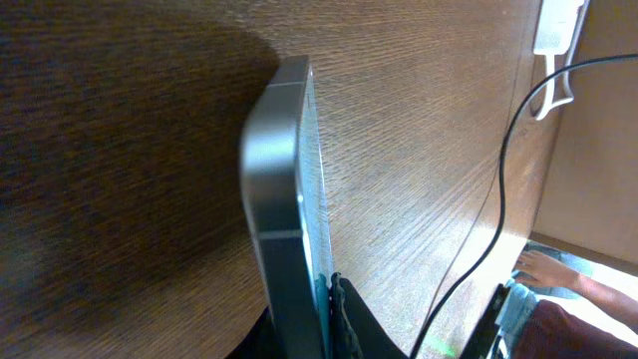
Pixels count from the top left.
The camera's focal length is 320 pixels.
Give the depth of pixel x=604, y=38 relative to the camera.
63.9 centimeters.

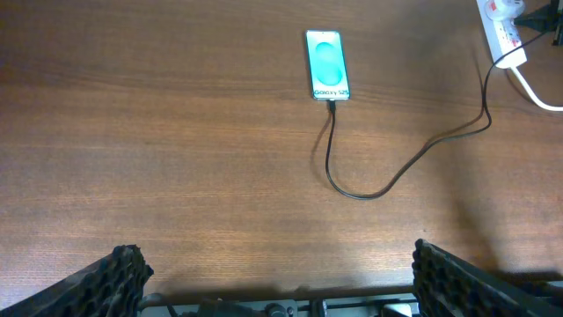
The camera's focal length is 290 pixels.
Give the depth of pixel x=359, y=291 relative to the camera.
43.3 centimeters.

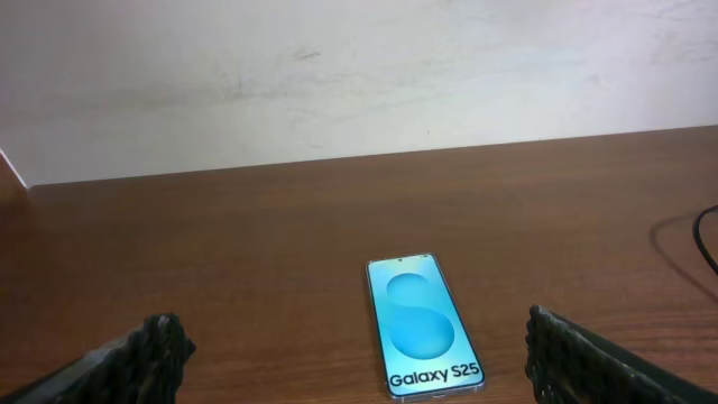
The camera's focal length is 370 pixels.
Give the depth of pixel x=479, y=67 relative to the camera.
56.7 centimeters.

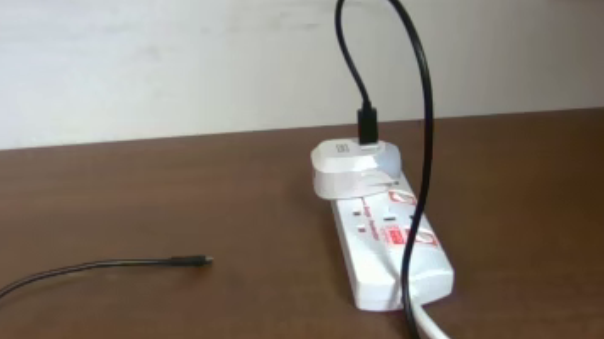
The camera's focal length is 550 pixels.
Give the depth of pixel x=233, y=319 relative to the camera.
35.4 centimeters.

